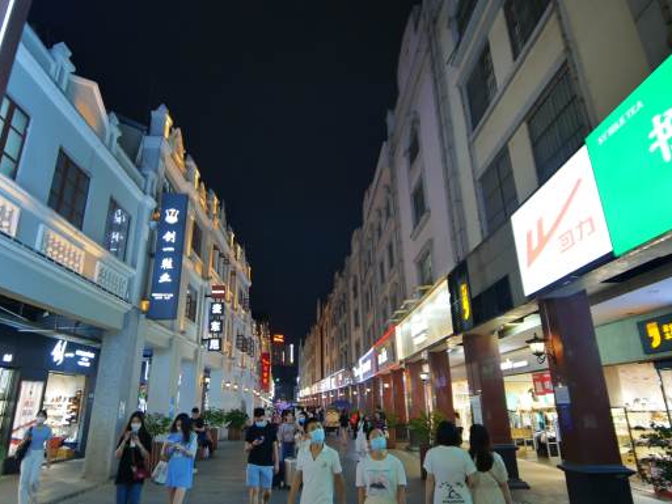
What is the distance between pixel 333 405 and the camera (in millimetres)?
38571

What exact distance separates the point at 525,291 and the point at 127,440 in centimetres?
826

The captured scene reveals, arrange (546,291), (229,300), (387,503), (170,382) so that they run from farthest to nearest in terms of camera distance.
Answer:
(229,300), (170,382), (546,291), (387,503)

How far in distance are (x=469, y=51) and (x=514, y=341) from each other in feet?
34.0

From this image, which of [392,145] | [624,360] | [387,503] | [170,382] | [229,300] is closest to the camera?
[387,503]

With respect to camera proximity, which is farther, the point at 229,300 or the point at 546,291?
the point at 229,300

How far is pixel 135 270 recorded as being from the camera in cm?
1461

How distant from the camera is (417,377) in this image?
20.9 m

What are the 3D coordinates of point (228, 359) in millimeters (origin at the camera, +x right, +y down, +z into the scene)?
(-7867, 7843, 31815)

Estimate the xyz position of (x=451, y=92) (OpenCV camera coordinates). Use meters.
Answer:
(4.20, -5.86, 16.40)

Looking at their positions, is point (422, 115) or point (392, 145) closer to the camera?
point (422, 115)

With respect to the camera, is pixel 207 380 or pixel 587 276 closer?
pixel 587 276

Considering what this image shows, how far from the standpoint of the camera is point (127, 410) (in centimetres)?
1345

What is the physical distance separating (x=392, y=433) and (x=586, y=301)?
16.8 m

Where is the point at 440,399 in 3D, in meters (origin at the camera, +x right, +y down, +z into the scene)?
(3.74, 5.31, 16.05)

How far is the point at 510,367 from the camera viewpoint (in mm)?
20542

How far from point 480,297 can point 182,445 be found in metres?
8.24

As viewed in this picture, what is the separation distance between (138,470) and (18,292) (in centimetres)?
457

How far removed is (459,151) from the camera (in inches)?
611

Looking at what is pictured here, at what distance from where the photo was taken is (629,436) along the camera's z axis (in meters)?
13.5

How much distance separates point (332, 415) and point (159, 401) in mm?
15889

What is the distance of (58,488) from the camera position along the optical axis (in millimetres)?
10904

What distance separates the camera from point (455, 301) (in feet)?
45.8
